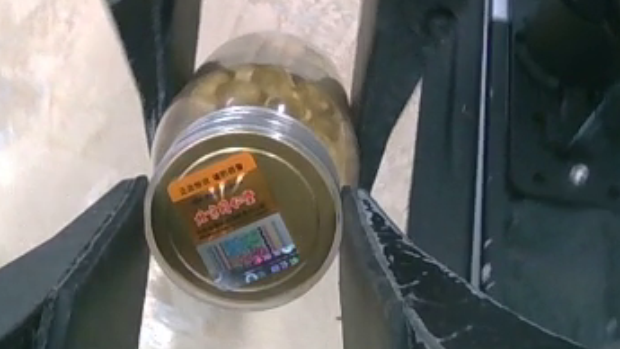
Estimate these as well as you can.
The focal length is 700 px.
Distance, please: fingertips to the bottle at (254, 150). A rough figure will do.
Answer: 2 centimeters
How far is the lid at (245, 216) from my fingertips? A rough figure will do.
Answer: 1 centimeter
